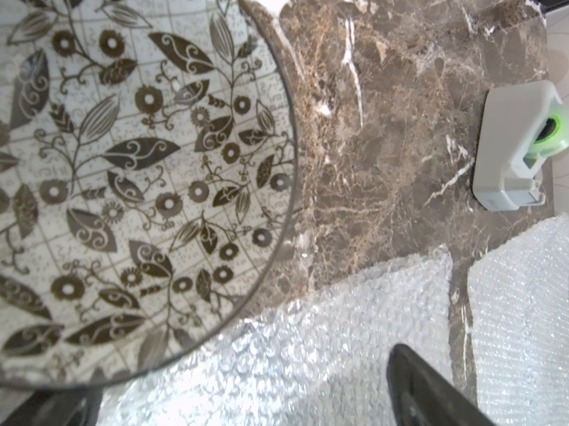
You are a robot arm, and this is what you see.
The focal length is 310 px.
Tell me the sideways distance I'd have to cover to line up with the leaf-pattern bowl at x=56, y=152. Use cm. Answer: 7.0 left
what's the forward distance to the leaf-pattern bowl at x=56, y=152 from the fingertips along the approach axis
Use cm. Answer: 4.6
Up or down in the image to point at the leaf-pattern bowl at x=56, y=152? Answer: up
